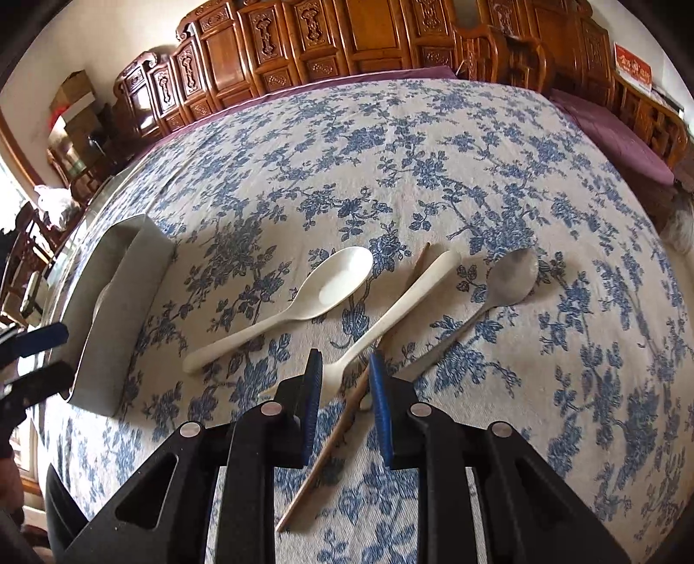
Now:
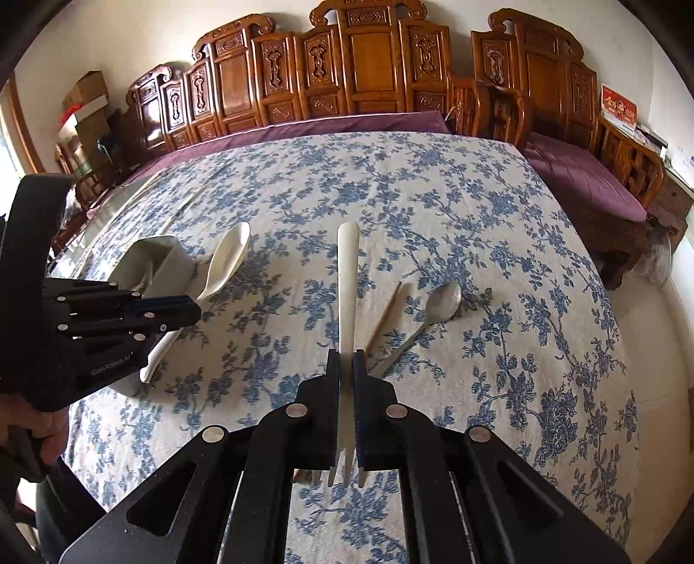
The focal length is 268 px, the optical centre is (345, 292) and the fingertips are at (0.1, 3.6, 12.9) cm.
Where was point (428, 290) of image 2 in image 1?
[485, 256]
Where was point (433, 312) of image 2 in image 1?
[502, 289]
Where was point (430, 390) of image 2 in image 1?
[502, 407]
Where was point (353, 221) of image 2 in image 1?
[370, 170]
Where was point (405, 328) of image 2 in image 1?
[461, 313]
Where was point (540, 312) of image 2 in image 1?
[618, 284]
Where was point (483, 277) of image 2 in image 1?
[549, 237]
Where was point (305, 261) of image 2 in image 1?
[308, 225]
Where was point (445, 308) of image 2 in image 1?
[519, 284]
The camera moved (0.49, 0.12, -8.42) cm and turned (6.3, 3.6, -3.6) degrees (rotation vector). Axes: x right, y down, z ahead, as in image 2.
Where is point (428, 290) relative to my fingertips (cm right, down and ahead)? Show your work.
Match in image 1: (485, 256)
Lens distortion: too large to triangulate
Estimated depth ≈ 25.9 cm
Right of the camera ≈ 8.3 cm
Down from the camera ≈ -0.2 cm
Offset = (right, down, depth) - fingertips = (8.3, -0.2, 25.9) - (0.1, 3.6, 12.9) = (8.2, -3.8, 13.0) cm
Between the fingers? no
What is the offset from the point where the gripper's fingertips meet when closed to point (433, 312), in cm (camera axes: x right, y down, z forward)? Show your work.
Match in image 1: (502, 289)
Lens distortion: too large to triangulate
Estimated depth ≈ 23.7 cm
Right of the camera ≈ 8.1 cm
Down from the camera ≈ 1.8 cm
Offset = (right, down, depth) - fingertips = (8.1, 1.8, 23.7) - (0.1, 3.6, 12.9) = (8.0, -1.8, 10.8) cm
Between the fingers? no
